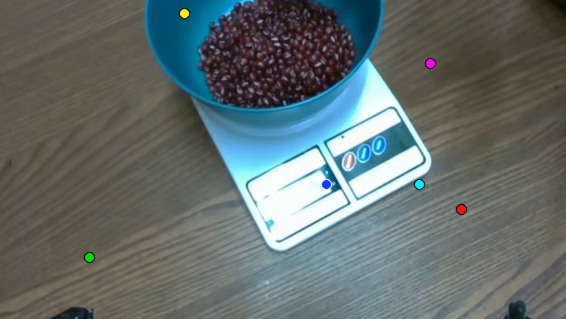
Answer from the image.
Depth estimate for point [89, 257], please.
about 354 mm
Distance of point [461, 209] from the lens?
about 342 mm
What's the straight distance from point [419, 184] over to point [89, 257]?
about 287 mm
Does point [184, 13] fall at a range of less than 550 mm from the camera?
yes
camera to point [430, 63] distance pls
about 391 mm
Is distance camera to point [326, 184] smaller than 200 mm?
no
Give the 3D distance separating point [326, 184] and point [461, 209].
about 116 mm
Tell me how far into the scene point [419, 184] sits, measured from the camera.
about 352 mm
